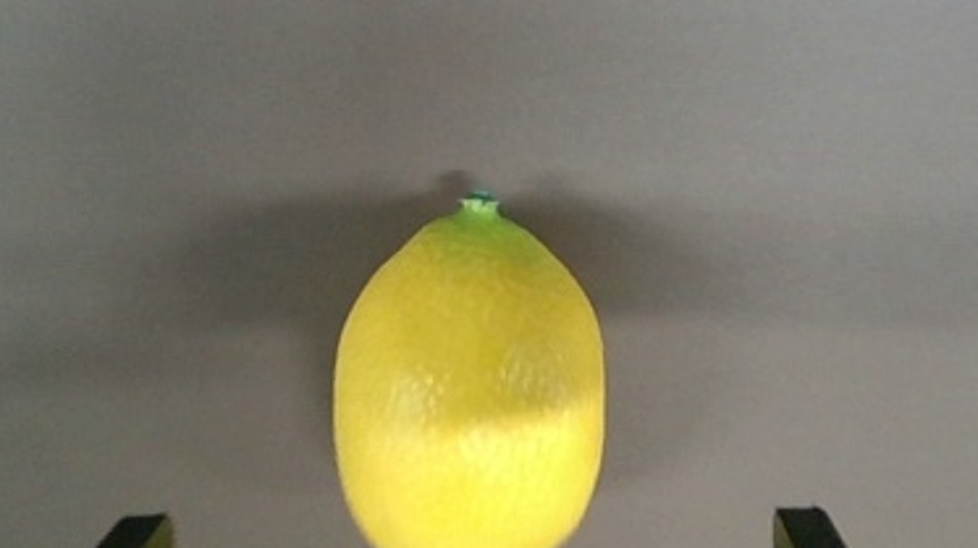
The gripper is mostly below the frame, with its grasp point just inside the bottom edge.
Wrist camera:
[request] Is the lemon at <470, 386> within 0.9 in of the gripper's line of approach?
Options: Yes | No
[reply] Yes
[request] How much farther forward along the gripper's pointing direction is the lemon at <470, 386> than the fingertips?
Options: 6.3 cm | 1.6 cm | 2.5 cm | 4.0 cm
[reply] 4.0 cm
